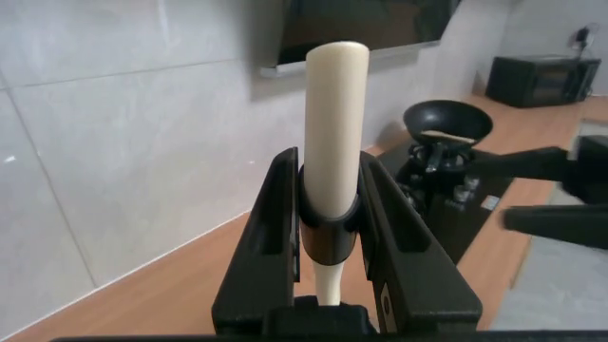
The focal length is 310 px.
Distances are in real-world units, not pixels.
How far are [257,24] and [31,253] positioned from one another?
2.027ft

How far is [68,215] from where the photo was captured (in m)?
0.531

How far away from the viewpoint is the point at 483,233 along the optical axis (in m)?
0.691

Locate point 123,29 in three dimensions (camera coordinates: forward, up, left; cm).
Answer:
(49.9, 23.8, 29.7)

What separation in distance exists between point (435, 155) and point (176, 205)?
0.678 meters

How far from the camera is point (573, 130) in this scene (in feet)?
3.901

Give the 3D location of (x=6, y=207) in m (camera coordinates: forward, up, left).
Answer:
(0.462, -0.051, 0.457)

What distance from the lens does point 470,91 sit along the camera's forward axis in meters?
1.637

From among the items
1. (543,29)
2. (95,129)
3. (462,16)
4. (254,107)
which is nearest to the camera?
(95,129)

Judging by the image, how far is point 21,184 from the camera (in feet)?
1.528

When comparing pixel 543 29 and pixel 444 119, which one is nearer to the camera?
pixel 444 119

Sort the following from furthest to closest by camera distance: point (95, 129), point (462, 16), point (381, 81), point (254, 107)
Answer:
1. point (462, 16)
2. point (381, 81)
3. point (254, 107)
4. point (95, 129)

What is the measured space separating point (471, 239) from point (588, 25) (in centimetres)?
141.6

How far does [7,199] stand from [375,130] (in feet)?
3.063

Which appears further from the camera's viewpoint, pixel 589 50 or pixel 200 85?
pixel 589 50

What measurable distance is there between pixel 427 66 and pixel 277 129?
0.682 meters

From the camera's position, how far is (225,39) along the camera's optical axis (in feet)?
2.106

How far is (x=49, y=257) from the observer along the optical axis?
53.2 cm

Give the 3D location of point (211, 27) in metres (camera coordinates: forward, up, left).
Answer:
(0.609, 0.294, 0.185)

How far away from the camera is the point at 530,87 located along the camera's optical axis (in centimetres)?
137.6

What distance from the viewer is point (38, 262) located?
0.520 m

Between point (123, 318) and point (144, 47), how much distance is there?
47.9 cm
